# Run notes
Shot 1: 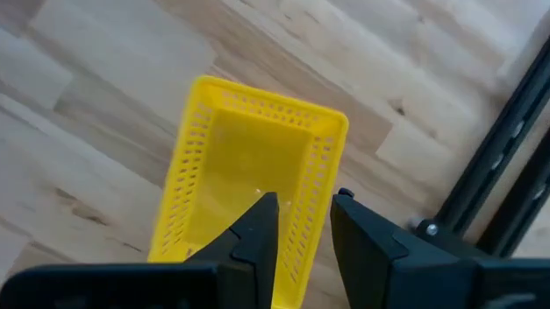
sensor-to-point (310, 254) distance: 21 cm
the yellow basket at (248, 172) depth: 26 cm
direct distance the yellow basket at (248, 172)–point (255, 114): 5 cm
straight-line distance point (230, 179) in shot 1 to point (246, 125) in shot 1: 5 cm
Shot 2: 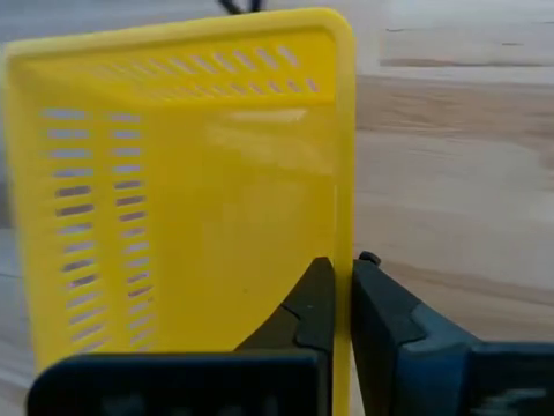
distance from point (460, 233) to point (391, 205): 4 cm
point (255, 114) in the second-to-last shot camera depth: 24 cm
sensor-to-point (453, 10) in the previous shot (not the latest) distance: 27 cm
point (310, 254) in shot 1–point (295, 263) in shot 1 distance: 3 cm
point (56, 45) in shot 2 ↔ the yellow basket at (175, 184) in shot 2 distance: 7 cm
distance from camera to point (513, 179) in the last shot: 20 cm
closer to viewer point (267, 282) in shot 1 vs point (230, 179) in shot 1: point (267, 282) in shot 1
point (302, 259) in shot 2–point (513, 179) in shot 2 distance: 13 cm
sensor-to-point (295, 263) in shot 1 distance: 23 cm
